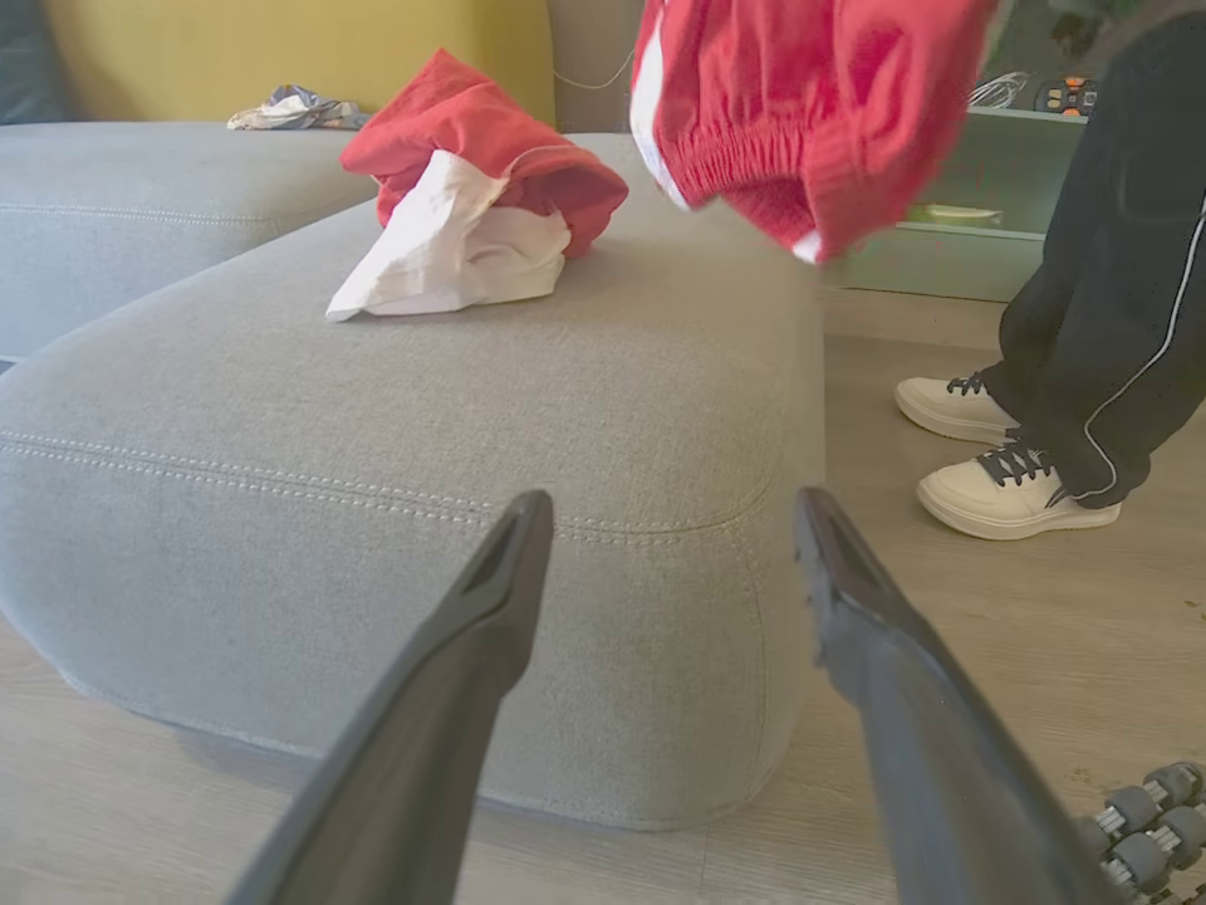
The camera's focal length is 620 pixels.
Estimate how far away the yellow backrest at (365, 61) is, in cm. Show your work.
Actual span ≈ 97.0 cm
Opposite edges: (63, 61), (552, 61)
Apparent span = 552 - 63 = 489 px
Distance from the camera = focal length · actual span / apparent span = 620 · 97.0 / 489 = 123.0 cm
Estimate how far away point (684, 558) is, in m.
0.304
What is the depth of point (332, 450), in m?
0.322
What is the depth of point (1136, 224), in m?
0.600
